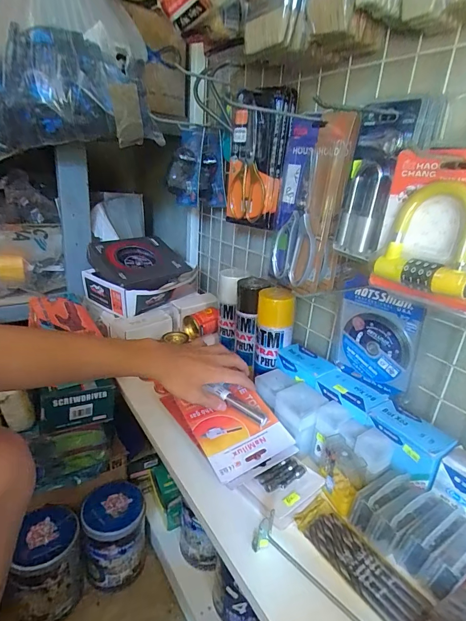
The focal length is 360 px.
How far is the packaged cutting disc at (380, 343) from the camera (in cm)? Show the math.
Edges: (357, 276), (394, 396)
Physical span parallel to the image plane ≈ 18.3 cm
Apparent span = √((394 - 357)² + (396 - 276)²) = 126 px
Depth = focal length × physical span / apparent span = 360 × 18.3 / 126 = 52.3 cm
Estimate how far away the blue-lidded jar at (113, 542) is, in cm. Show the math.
Edges: (113, 481), (115, 590)
Physical span parallel to the image plane ≈ 21.7 cm
Apparent span = √((115 - 113)² + (590 - 481)²) = 109 px
Depth = focal length × physical span / apparent span = 360 × 21.7 / 109 = 71.7 cm
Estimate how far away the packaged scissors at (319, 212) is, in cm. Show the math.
Edges: (328, 111), (299, 293)
Physical span parallel to the image plane ≈ 29.4 cm
Apparent span = √((328 - 299)² + (293 - 111)²) = 184 px
Depth = focal length × physical span / apparent span = 360 × 29.4 / 184 = 57.5 cm
